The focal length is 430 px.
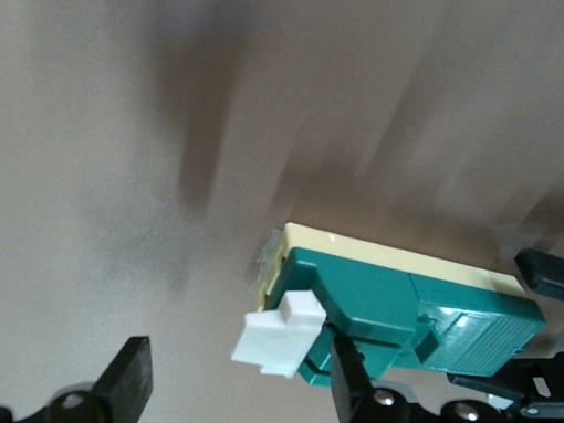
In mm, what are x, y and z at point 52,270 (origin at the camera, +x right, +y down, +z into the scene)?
(-101, 26, 184)

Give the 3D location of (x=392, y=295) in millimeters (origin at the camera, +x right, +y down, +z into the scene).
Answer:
(42, 32, 164)

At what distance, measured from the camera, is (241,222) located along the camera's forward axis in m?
0.177

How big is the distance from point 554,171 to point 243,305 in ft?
0.477

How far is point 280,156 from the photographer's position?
0.160 metres

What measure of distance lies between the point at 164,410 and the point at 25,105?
194mm

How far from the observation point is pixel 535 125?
0.161 m

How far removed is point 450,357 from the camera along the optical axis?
0.192 metres

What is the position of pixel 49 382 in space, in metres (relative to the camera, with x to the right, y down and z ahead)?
(-0.128, 0.094, 0.231)

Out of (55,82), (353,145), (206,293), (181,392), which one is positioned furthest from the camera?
(181,392)

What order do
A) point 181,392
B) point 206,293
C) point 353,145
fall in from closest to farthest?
point 353,145 < point 206,293 < point 181,392

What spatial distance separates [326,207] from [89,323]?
0.423 ft

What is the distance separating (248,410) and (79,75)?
214mm

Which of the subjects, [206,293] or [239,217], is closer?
[239,217]

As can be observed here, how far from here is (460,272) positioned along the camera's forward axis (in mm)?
190

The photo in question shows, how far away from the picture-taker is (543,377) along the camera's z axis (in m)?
0.218

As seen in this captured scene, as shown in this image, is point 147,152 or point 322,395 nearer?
point 147,152

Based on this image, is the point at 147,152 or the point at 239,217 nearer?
the point at 147,152

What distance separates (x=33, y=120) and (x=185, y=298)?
10.0 centimetres

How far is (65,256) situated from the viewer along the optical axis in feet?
0.590

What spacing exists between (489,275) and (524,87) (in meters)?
0.085

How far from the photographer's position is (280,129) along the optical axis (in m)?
0.154

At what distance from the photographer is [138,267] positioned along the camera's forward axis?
0.187m
